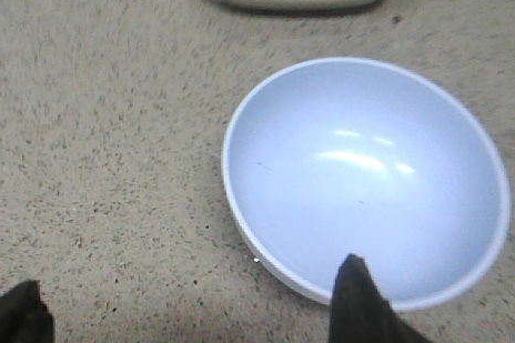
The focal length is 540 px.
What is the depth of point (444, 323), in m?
0.283
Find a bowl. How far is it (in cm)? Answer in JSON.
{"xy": [352, 155], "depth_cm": 31.0}
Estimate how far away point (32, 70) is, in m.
0.341
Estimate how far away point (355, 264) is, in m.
0.106
